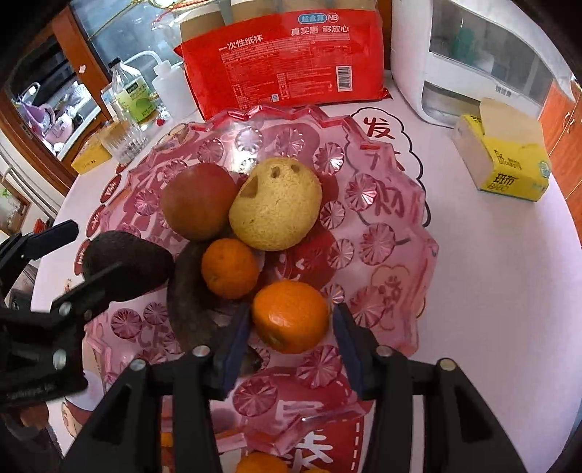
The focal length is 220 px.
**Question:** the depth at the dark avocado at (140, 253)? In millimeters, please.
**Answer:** 136

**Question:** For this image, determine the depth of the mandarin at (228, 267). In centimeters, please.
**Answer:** 14.8

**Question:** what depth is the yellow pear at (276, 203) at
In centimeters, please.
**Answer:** 13.7

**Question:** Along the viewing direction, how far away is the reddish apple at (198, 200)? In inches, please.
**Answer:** 6.1

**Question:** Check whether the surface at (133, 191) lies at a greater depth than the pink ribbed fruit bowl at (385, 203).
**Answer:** Yes

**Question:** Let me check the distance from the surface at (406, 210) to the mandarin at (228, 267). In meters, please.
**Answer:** 0.122

